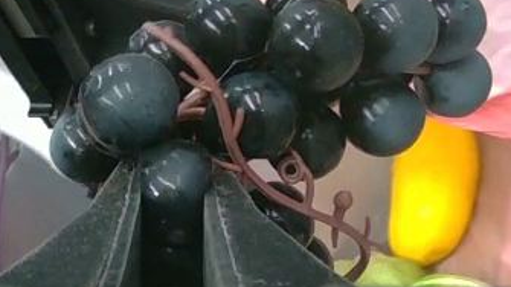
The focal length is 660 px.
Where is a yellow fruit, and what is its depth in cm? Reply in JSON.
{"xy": [435, 170], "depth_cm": 47.9}
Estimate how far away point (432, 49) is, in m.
0.152
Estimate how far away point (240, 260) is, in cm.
8.6
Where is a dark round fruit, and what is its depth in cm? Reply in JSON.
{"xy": [130, 96], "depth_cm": 12.4}
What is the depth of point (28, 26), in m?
0.237
